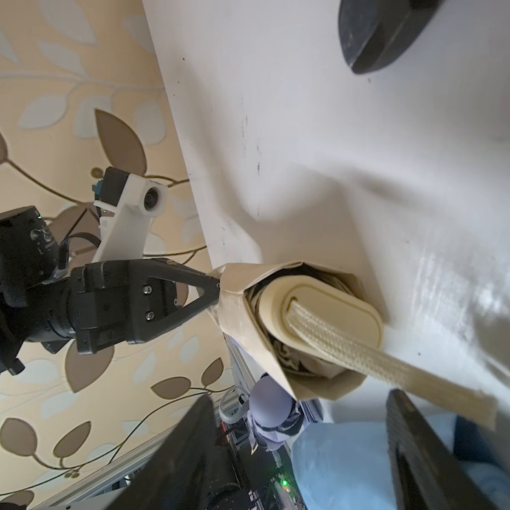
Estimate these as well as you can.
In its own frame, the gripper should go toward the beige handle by 0.006 meters to the right and 0.016 meters up.
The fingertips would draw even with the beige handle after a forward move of 0.021 meters.
